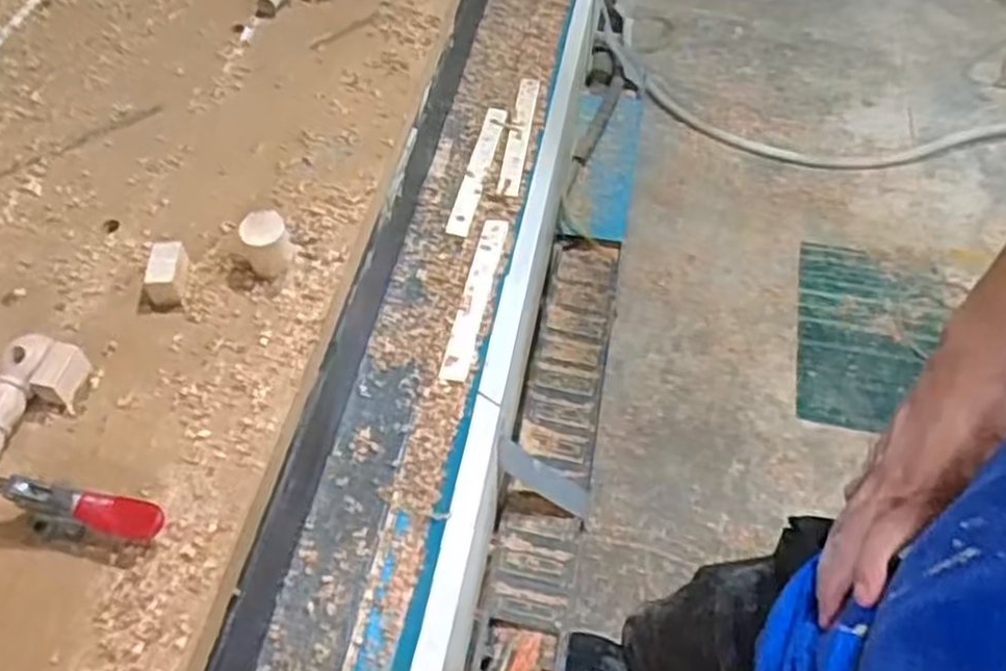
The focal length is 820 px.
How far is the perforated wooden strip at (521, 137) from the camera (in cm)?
96.2
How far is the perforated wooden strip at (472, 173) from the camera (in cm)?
93.3
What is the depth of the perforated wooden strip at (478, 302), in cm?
82.4
